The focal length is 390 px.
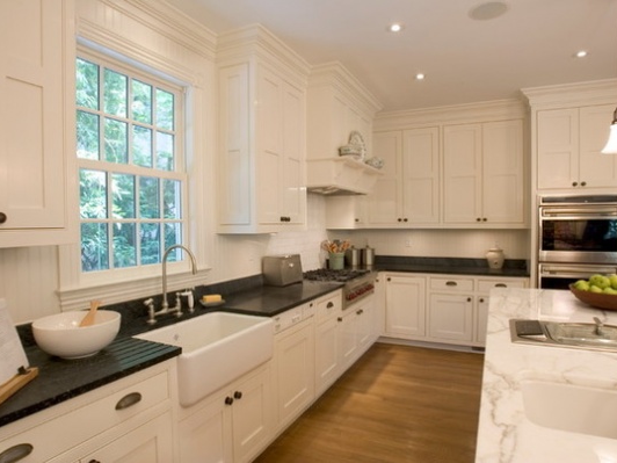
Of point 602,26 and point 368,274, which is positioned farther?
point 368,274

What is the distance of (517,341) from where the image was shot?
1.61 metres

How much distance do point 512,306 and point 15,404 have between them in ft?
7.52

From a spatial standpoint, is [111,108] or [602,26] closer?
[111,108]

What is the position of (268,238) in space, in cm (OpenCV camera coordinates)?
(-35, 6, 346)

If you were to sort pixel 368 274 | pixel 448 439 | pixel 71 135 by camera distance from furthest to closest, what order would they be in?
1. pixel 368 274
2. pixel 448 439
3. pixel 71 135

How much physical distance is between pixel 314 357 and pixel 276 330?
68 centimetres

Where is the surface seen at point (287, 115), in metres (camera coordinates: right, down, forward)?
(-0.17, -0.92, 3.13)

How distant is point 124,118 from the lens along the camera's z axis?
2258 mm

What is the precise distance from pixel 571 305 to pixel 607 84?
2.56 meters

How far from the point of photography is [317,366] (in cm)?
300

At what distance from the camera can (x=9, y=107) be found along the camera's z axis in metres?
1.42

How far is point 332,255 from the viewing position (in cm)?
438

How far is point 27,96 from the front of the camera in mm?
1469

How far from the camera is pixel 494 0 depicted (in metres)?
2.29

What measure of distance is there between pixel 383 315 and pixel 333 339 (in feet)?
4.78

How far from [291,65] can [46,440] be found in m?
2.83

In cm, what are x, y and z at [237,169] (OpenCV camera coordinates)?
(-51, -44, 279)

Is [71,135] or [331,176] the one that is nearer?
[71,135]

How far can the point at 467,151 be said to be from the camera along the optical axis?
14.5ft

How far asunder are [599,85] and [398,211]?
2243 millimetres

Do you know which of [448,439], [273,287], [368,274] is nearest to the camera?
[448,439]

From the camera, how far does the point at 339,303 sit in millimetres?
3348
